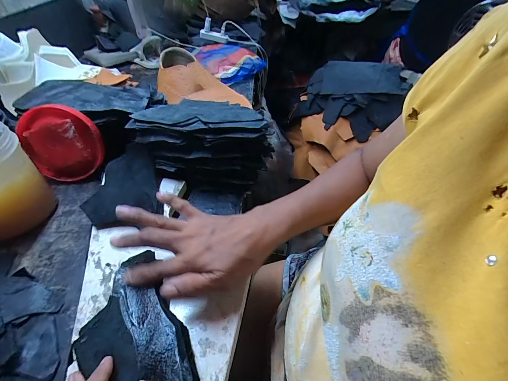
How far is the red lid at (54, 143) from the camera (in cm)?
40.8
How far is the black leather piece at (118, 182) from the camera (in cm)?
37.4
